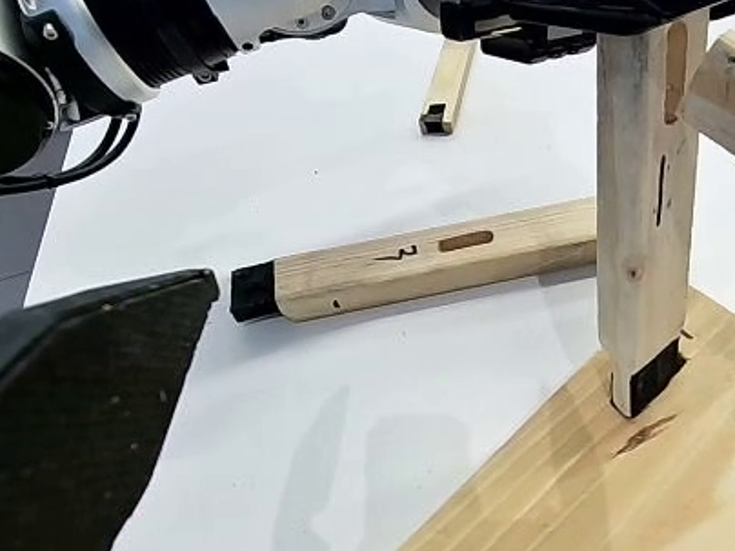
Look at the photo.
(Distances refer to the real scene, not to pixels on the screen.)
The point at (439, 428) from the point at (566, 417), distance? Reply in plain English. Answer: Between the point at (439, 428) and the point at (566, 417), the distance is 0.061 metres.
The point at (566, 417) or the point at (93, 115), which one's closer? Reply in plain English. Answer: Between the point at (93, 115) and the point at (566, 417), the lens is nearest to the point at (566, 417).
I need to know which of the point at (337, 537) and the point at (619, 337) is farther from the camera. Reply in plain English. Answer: Between the point at (337, 537) and the point at (619, 337), the object deeper in the scene is the point at (337, 537).
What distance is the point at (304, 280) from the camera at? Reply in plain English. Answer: The distance from the camera to the point at (304, 280) comes out to 0.309 metres.
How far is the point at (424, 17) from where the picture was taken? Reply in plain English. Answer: The distance between the lens and the point at (424, 17) is 0.235 metres.
